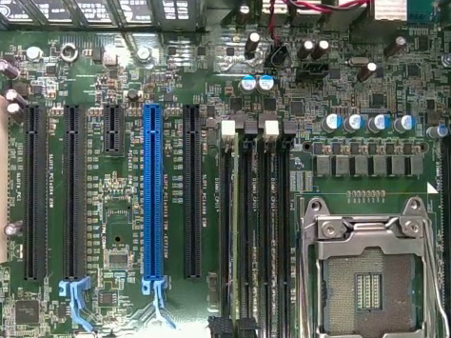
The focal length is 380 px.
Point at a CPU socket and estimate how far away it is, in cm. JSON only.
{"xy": [368, 286], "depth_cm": 20.2}
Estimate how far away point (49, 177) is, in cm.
19.8
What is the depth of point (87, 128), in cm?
20.0
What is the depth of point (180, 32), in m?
0.20
